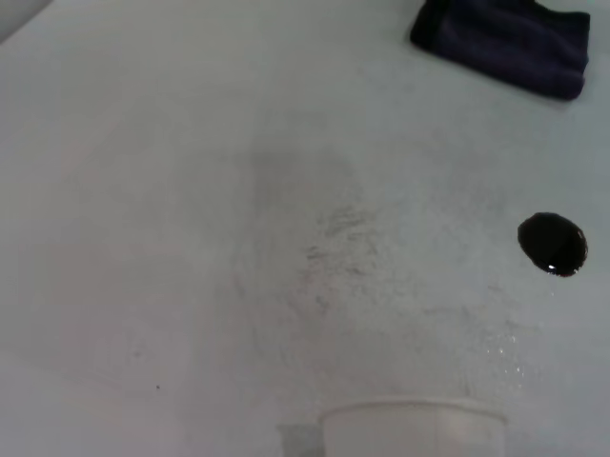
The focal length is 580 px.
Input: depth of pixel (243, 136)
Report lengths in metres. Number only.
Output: 0.375
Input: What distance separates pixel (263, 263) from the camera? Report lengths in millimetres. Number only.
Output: 319
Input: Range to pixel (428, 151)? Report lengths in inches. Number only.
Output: 15.0
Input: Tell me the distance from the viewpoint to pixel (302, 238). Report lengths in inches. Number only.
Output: 13.0
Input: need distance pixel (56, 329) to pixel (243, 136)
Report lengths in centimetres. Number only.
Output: 16.3
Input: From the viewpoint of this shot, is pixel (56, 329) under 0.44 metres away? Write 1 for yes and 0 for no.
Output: 1
